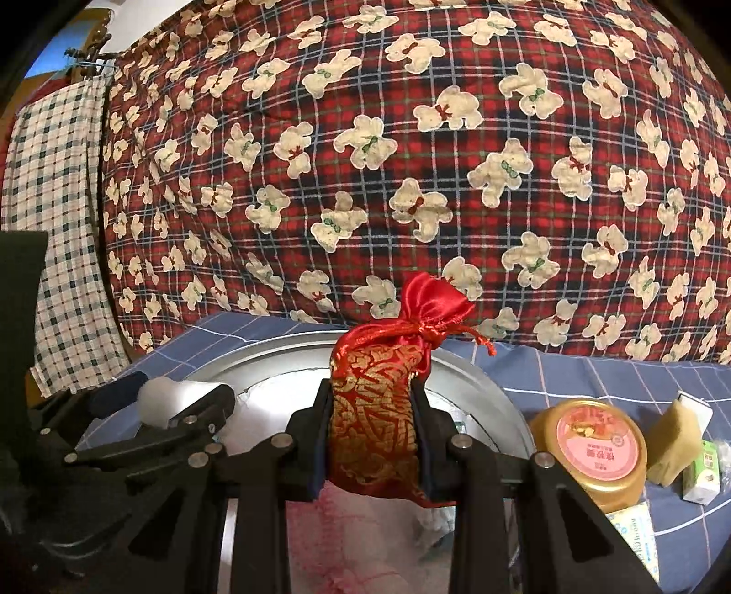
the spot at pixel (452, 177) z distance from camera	27 centimeters
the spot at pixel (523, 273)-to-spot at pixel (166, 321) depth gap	29 centimeters
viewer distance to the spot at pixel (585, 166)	22 centimeters
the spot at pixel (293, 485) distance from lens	6 centimeters
